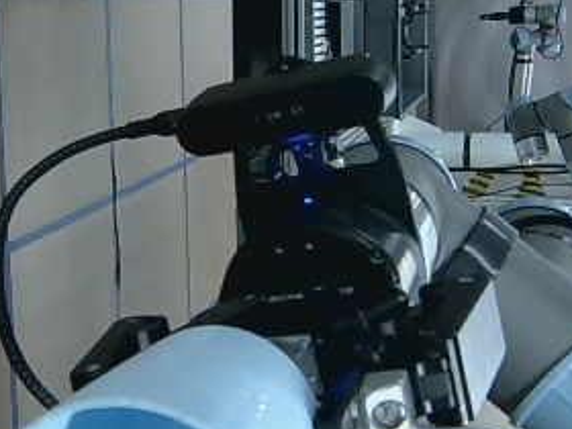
How far away from the viewer does the spot at pixel 358,389 sit?
Answer: around 266 mm
Which is the far one, the spot at pixel 164,280 or the spot at pixel 109,52?
Answer: the spot at pixel 164,280
Depth to the spot at pixel 262,154, please.
Answer: around 368 mm
nearer the camera? the spot at pixel 9,90 or the spot at pixel 164,13
Answer: the spot at pixel 9,90
the depth at the spot at pixel 101,268?
Answer: around 1075 mm
